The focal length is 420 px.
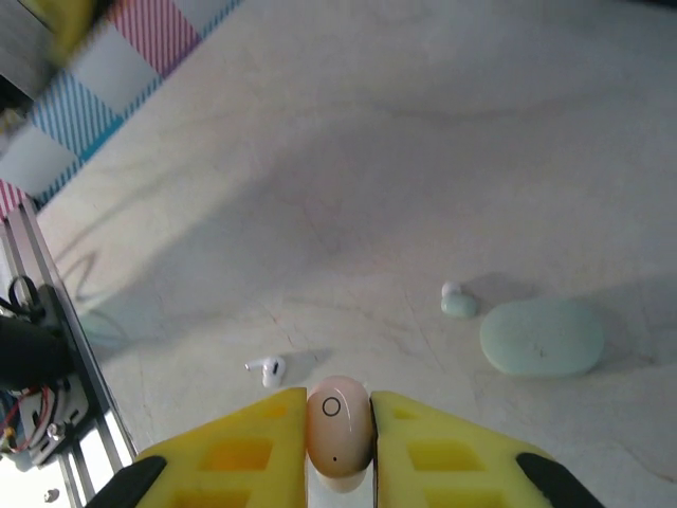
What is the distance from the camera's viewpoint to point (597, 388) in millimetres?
217

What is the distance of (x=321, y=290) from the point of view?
31.7cm

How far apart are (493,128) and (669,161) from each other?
113mm

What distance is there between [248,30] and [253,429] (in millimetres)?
586

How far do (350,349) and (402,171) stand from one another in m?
0.15

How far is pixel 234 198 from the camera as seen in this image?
0.41 m

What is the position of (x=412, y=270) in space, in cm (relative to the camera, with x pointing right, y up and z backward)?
(5.5, -1.1, -29.3)

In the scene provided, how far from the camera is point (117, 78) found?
60.0cm

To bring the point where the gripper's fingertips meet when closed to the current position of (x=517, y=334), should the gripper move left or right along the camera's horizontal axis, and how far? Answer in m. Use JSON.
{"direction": "right", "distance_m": 0.097}

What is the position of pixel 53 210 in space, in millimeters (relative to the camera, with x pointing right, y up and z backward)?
(-375, 61, -552)

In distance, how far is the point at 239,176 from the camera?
41.9 centimetres

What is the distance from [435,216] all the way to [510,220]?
52 mm

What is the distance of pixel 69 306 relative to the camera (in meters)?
0.44

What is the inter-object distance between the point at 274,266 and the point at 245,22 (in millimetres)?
393

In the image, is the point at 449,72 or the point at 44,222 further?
the point at 44,222

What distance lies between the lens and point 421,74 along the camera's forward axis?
0.38m

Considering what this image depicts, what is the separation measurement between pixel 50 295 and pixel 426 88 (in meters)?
0.45

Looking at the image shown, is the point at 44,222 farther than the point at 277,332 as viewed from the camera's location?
Yes

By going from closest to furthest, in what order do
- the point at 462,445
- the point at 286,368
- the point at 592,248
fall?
the point at 462,445 < the point at 592,248 < the point at 286,368

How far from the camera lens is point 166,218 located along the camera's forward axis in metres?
0.44

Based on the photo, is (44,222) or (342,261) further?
(44,222)

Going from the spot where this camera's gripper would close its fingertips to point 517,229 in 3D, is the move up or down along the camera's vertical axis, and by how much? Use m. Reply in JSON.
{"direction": "up", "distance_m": 0.052}

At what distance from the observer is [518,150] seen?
0.30 meters

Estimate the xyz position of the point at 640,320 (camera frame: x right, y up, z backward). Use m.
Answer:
(0.166, -0.035, -0.223)

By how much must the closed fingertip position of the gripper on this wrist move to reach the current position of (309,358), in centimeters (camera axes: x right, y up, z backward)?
(-1.9, -3.8, -20.3)

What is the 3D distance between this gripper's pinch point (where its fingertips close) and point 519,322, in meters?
0.17

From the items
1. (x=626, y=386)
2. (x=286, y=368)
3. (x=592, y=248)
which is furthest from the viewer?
(x=286, y=368)
